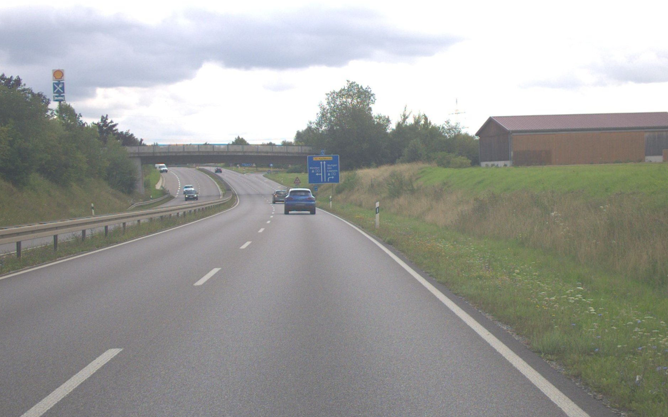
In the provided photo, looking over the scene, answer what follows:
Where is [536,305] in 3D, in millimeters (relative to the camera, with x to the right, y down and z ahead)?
(2549, 1213, 15334)

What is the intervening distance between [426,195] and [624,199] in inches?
1689

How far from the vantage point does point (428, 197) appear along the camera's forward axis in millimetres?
72024

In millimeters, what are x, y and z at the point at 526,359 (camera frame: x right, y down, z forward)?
(1713, 1338, 10854)

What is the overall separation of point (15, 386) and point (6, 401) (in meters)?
0.62

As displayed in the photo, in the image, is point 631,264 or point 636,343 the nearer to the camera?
point 636,343

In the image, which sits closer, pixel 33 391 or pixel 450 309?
pixel 33 391

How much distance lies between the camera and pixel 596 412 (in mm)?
8338

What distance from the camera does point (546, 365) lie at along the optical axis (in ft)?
34.6

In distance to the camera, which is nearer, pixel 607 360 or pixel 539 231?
pixel 607 360

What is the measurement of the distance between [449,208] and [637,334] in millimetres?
44645

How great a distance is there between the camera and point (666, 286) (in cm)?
1923

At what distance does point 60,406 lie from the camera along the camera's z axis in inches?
339

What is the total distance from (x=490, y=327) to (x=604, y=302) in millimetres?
4066

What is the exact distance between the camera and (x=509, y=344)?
11.9 m

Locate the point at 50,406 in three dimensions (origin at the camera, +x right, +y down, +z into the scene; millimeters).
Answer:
(-1986, 1383, 8544)

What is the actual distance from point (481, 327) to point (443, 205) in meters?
47.9

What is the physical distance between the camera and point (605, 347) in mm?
11191

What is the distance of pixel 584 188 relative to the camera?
1467 inches

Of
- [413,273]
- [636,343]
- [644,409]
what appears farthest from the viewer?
[413,273]

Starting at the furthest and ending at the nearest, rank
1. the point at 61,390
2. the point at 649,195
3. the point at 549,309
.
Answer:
the point at 649,195, the point at 549,309, the point at 61,390

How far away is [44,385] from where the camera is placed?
9.44 m

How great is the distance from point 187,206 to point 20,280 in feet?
121
